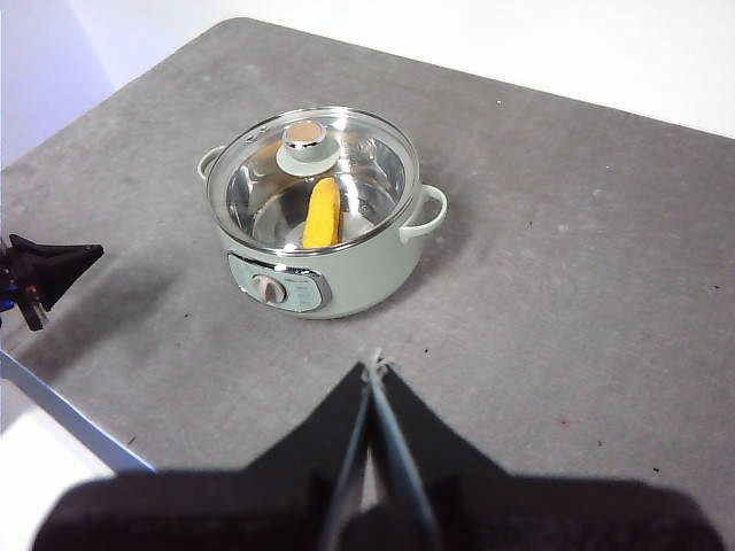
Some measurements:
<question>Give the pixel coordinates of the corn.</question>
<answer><322, 214></answer>
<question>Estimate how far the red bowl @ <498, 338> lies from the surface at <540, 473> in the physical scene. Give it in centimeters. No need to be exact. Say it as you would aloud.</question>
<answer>not in this picture</answer>
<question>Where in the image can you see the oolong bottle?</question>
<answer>not in view</answer>
